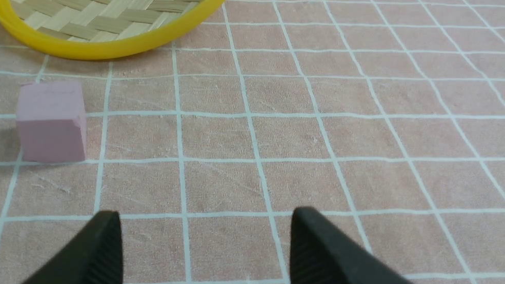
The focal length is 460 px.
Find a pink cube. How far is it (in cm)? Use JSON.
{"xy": [50, 120], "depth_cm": 25.3}
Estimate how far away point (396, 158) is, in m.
0.292
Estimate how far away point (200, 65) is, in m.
0.351
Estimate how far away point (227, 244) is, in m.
0.242
